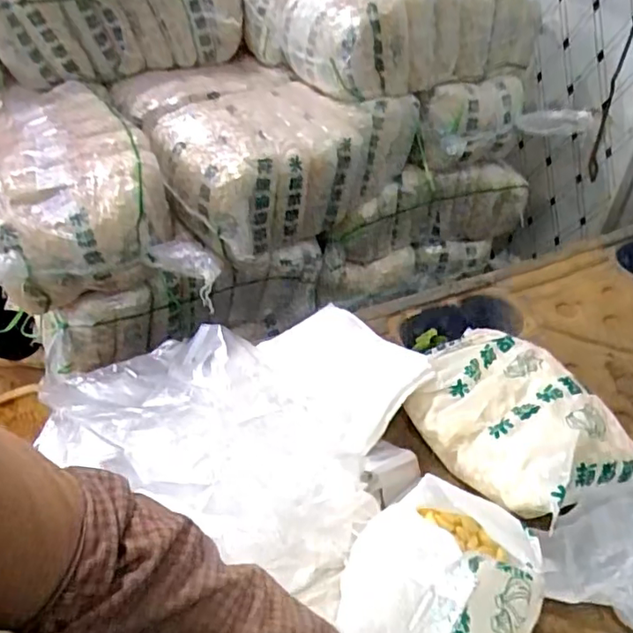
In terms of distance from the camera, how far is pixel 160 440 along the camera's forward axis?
0.60 metres

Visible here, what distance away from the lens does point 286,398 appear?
676 mm

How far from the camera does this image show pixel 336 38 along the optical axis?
108.5 cm

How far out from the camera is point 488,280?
0.98 meters

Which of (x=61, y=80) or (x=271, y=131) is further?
(x=61, y=80)

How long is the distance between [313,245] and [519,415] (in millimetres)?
674

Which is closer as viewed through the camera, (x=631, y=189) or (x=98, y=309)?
(x=98, y=309)

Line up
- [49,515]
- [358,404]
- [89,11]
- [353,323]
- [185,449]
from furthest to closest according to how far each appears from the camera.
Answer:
[89,11]
[353,323]
[358,404]
[185,449]
[49,515]

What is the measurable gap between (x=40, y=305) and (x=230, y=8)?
78.3cm

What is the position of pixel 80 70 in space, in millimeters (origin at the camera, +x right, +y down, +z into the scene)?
(-525, -549, 1262)

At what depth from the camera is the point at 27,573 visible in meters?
0.24

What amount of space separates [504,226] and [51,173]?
3.363ft

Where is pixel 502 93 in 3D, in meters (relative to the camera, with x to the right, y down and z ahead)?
(0.404, -0.482, 1.228)

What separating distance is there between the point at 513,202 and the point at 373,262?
362mm

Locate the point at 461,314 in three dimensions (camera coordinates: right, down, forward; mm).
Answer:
(241, -4, 942)

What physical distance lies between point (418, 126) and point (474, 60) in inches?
6.44

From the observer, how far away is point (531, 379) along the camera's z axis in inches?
27.29

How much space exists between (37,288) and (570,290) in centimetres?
88.1

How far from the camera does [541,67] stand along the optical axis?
134.0 centimetres

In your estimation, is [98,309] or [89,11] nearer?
[98,309]

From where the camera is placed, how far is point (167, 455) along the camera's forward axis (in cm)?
58.5

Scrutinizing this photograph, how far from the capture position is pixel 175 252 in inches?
37.55

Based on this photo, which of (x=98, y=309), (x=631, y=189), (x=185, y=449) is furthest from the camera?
(x=631, y=189)
